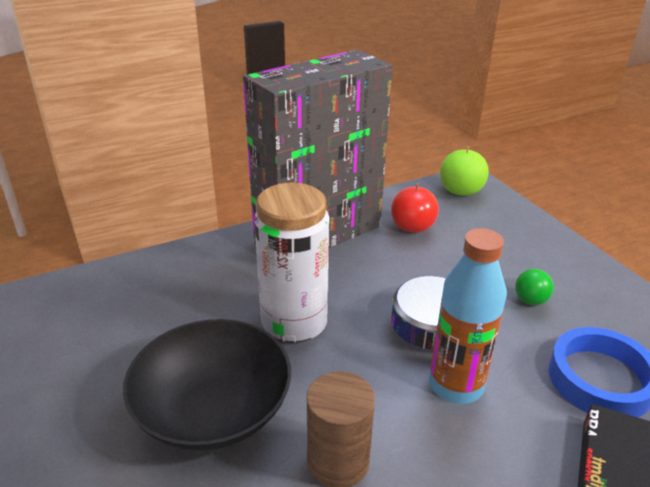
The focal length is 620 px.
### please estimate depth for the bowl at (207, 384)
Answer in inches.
22.9 inches

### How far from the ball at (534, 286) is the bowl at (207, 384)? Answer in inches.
13.9 inches

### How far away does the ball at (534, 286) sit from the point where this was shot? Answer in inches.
26.0 inches

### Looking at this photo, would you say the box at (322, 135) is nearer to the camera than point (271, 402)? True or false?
False

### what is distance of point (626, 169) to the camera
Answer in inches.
98.6 inches

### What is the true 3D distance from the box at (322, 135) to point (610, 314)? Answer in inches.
14.5 inches

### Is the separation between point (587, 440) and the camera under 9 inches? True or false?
False

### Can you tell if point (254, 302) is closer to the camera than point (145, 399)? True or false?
False

